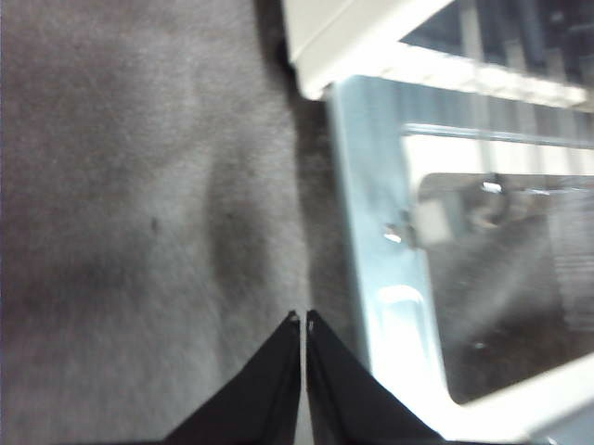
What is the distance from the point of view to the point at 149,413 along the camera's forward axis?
0.464 feet

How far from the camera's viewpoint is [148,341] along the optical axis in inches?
5.72

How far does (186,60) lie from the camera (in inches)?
6.69

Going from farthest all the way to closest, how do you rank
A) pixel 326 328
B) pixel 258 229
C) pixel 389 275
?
pixel 258 229 → pixel 389 275 → pixel 326 328

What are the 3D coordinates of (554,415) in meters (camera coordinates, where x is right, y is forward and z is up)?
(0.106, 0.179, -0.082)

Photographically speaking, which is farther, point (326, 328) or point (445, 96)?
point (445, 96)

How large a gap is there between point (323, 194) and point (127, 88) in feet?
0.29

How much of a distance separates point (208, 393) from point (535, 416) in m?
0.13

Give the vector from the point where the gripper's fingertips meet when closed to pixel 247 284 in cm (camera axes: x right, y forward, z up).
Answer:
(-2.2, 3.3, 0.3)

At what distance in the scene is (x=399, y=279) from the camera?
5.87 inches

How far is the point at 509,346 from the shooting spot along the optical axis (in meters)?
0.23

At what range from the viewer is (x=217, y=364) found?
0.15m

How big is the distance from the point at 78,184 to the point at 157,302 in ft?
0.16

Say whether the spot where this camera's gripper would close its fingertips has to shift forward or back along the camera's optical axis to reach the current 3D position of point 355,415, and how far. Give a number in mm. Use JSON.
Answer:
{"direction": "back", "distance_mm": 62}

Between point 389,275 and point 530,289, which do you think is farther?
point 530,289

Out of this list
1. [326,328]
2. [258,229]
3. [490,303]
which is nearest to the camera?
[326,328]

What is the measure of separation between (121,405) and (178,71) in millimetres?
123

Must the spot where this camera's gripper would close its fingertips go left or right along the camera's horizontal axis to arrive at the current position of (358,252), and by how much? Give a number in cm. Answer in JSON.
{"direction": "right", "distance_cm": 1.9}

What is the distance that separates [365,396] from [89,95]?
0.450ft

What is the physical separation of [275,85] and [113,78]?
2.61 inches

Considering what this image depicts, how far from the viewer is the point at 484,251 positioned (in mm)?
238

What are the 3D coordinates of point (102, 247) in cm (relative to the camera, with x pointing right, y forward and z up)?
(-6.8, 14.3, -0.8)

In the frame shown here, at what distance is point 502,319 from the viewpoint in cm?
23.4

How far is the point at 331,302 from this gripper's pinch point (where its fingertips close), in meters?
0.05

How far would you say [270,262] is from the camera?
0.566ft

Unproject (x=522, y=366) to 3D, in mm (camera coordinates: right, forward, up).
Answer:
(119, 230, -78)

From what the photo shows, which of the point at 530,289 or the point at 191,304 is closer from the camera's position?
the point at 191,304
